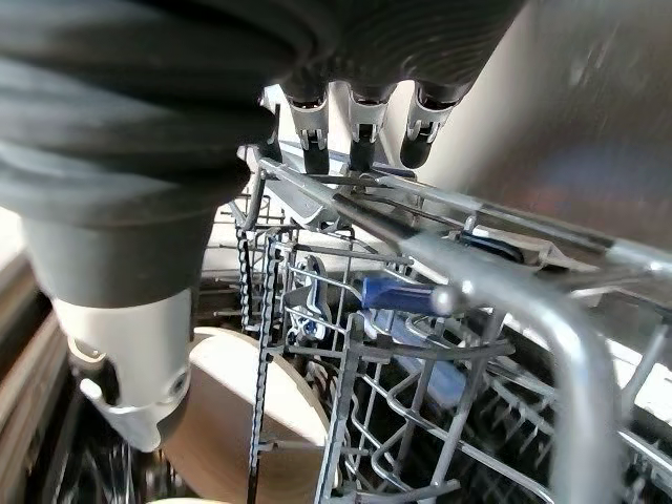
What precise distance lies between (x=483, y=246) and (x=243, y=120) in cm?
10.3

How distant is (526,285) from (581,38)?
0.780 ft

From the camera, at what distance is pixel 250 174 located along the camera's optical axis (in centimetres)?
7.4

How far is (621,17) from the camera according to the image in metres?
0.177

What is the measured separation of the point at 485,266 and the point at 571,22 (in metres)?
0.240

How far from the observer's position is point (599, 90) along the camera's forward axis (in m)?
0.197

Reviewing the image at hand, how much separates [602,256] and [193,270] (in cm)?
12.7

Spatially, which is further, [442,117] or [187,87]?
[442,117]

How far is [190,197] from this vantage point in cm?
6.3

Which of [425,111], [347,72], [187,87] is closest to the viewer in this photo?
[187,87]

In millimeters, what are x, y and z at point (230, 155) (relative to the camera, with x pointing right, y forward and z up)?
(-18, 67, 23)

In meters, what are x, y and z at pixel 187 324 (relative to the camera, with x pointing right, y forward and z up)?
(-0.038, 0.095, -0.016)

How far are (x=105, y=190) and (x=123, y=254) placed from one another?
0.053 ft

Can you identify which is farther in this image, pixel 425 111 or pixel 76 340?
pixel 425 111

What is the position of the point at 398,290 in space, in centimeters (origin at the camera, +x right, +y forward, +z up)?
(2.3, 9.9, -0.7)

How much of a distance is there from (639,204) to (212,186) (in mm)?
249

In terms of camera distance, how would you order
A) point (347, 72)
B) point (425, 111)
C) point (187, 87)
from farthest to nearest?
point (425, 111) → point (347, 72) → point (187, 87)

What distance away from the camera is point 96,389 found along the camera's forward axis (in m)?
0.094

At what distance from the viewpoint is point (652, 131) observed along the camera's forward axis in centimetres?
18.0

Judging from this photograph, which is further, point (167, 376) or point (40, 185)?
point (167, 376)

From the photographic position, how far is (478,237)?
0.130 metres

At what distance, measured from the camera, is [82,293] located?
2.83 inches

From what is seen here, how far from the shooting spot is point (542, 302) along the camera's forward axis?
49 millimetres
